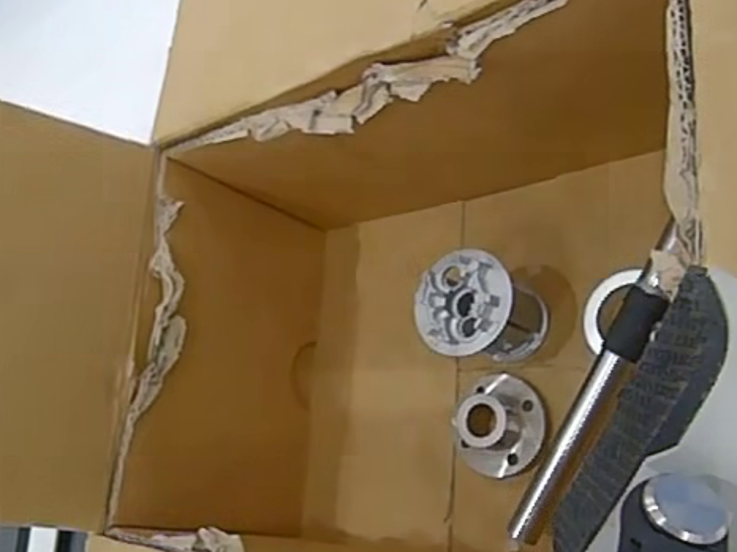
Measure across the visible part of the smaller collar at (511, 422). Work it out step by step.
True size: about 5.3 cm
Edge pixels: (460, 450), (545, 405)
Size in the image = sqrt((545 - 460)^2 + (450 - 405)^2) = 96 px
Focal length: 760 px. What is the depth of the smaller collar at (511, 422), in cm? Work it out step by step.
Distance from the camera = focal length * true size / size in the image = 760 * 5.3 / 96 = 42.0 cm
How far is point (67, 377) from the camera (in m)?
0.417
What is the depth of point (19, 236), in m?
0.412
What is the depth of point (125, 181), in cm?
45.4
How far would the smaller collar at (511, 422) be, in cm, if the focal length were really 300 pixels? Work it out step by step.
Distance from the camera = focal length * true size / size in the image = 300 * 5.3 / 96 = 16.6 cm
